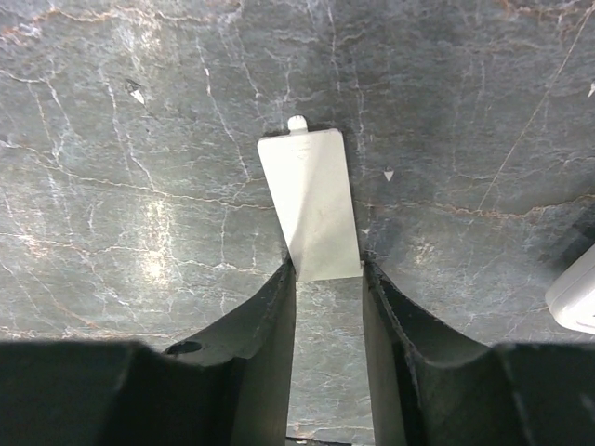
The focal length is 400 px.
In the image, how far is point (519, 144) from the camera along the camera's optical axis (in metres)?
0.109

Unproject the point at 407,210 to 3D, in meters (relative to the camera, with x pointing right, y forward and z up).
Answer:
(0.036, 0.129, 0.004)

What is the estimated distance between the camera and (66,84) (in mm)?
108

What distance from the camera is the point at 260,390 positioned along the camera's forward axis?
0.229 ft

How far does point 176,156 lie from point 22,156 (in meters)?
0.045

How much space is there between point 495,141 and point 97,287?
6.08 inches

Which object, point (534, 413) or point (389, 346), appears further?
point (389, 346)

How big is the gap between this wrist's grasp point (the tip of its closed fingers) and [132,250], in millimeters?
71

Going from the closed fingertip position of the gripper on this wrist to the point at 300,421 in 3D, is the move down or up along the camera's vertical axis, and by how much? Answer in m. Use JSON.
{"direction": "down", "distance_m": 0.106}

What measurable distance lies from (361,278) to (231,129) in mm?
75

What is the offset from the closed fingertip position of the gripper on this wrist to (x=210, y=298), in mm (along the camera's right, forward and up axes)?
(-47, 18, -14)

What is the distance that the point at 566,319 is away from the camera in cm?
13.0

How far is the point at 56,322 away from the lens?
185mm

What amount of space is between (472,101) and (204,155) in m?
0.076

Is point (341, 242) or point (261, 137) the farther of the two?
point (341, 242)

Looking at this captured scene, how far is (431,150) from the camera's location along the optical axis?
0.113m

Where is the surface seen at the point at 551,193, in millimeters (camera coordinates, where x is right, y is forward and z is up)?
(80, 120, 9)

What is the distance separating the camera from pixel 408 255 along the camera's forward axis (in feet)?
0.469

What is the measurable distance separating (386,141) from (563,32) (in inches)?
1.93

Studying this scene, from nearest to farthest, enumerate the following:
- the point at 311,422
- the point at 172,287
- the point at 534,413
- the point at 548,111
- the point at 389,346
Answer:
the point at 534,413
the point at 389,346
the point at 548,111
the point at 172,287
the point at 311,422

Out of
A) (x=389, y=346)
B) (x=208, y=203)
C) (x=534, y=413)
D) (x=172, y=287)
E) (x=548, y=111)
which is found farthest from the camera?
(x=172, y=287)

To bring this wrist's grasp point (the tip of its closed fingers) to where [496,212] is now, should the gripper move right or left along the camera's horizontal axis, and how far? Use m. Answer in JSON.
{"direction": "right", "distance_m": 0.053}

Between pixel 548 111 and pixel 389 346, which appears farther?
pixel 548 111

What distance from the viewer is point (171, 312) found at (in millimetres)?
175

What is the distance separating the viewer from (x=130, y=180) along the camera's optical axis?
12.8 centimetres

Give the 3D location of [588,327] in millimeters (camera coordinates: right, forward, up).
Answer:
(102, 131, -37)

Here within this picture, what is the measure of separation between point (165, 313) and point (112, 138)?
85mm
